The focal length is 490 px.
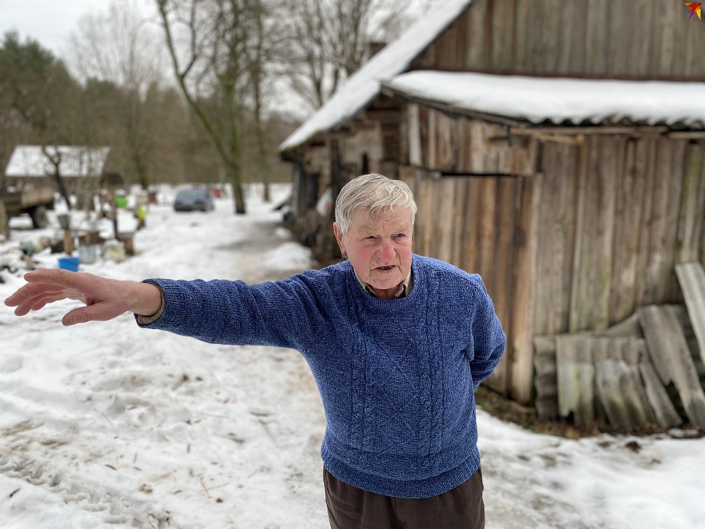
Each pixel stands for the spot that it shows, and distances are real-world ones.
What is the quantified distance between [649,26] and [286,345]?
7.11 meters

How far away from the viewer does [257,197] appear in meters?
37.6

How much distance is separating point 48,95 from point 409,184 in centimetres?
1834

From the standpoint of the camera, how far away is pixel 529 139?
459cm

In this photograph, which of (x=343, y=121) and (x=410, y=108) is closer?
(x=410, y=108)

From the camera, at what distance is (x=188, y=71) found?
19719mm

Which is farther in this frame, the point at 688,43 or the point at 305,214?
the point at 305,214

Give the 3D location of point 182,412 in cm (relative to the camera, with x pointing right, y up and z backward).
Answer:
(-134, -117, -387)

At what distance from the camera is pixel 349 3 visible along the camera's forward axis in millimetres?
21922

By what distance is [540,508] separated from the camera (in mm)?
3264

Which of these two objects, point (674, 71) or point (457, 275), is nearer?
point (457, 275)

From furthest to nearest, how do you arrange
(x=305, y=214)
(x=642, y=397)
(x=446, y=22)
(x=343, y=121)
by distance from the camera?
(x=305, y=214) > (x=343, y=121) > (x=446, y=22) > (x=642, y=397)

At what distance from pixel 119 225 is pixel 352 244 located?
1582 centimetres

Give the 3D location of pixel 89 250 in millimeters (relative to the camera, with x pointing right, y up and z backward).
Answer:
(-4646, 254, -8648)

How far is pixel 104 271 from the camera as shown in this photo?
726cm

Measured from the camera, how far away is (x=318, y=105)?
80.6 ft

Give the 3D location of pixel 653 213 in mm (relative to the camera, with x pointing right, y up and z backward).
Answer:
(3204, 541, -5219)

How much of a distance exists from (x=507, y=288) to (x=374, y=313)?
391 cm

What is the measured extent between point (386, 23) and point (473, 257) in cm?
1966

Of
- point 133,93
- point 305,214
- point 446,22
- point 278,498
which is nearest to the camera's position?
point 278,498

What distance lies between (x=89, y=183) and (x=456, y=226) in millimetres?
17950

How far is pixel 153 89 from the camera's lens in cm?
3347

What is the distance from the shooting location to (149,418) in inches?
144
